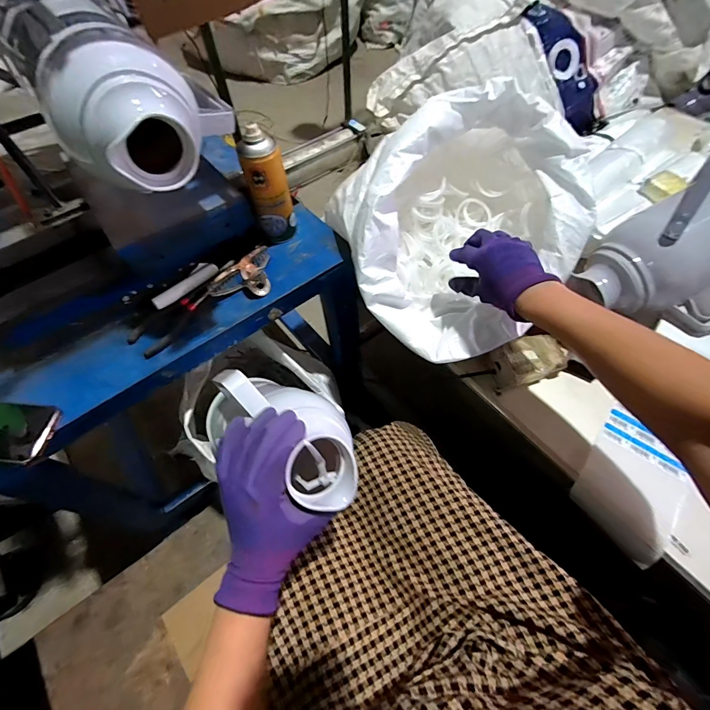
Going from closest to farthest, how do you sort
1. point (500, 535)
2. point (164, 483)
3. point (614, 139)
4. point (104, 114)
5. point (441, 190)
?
1. point (104, 114)
2. point (500, 535)
3. point (441, 190)
4. point (614, 139)
5. point (164, 483)

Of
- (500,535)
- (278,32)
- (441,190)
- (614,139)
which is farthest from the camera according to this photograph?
(278,32)

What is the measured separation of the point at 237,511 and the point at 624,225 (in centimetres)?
64.3

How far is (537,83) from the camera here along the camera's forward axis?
76.2cm

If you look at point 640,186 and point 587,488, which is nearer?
point 587,488

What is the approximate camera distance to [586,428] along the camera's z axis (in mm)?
516

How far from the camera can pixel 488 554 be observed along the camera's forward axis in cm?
45.1

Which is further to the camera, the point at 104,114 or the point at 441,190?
the point at 441,190

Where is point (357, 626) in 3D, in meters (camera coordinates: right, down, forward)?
(0.003, 0.328, 0.442)

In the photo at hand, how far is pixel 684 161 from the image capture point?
69.3cm

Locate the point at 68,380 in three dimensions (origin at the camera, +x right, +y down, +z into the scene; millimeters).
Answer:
(-417, 37, 532)

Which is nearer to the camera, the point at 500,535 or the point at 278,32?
the point at 500,535

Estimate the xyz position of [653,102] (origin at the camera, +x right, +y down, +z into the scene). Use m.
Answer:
(0.687, -0.581, 0.843)

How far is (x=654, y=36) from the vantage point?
788 mm

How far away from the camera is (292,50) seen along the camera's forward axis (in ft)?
7.06

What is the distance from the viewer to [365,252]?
522 millimetres

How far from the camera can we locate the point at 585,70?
0.77 meters

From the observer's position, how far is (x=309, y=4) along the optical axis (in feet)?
6.82

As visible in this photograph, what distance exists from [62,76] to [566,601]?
735 millimetres

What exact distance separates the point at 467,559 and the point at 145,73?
2.074 feet

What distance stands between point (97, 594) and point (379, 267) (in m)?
0.94

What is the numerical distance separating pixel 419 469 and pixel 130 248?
51.1cm

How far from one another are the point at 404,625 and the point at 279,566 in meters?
0.21
